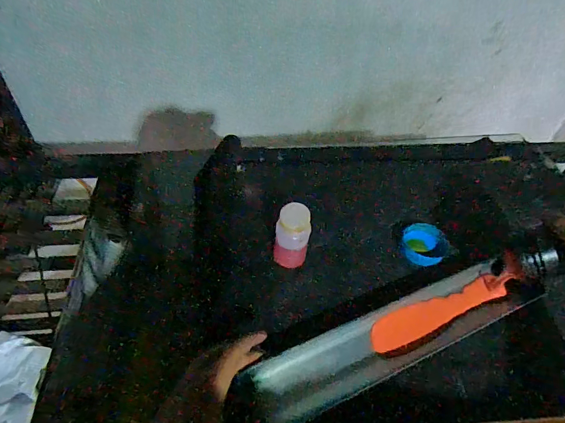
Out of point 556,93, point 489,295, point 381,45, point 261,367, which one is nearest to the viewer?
point 261,367

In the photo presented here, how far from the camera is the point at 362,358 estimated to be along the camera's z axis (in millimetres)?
443

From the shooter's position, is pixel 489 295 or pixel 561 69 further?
pixel 561 69

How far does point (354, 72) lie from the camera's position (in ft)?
5.620

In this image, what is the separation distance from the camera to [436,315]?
0.466 m

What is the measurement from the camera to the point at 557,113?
187.9cm

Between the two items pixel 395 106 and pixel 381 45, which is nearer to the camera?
pixel 381 45

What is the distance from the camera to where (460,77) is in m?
1.805

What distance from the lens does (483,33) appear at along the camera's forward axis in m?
1.664

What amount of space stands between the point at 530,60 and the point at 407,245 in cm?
172.2

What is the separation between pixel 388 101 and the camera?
5.973 ft

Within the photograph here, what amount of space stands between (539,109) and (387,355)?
77.58 inches

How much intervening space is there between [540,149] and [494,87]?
129.9 centimetres

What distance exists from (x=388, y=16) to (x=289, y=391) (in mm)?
1603

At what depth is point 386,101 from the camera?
182.0cm

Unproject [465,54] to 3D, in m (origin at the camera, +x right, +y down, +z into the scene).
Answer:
(0.834, -0.717, 1.731)

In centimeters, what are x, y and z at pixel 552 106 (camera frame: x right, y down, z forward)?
(133.8, -51.9, 187.3)

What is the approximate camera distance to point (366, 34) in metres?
1.625

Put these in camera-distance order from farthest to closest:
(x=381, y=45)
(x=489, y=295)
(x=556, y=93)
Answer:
(x=556, y=93)
(x=381, y=45)
(x=489, y=295)

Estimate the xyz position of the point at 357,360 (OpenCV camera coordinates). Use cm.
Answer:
(8.7, 17.5, 44.2)

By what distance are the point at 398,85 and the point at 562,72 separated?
758 mm

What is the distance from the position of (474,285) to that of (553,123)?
189.3 centimetres

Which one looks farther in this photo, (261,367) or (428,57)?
(428,57)
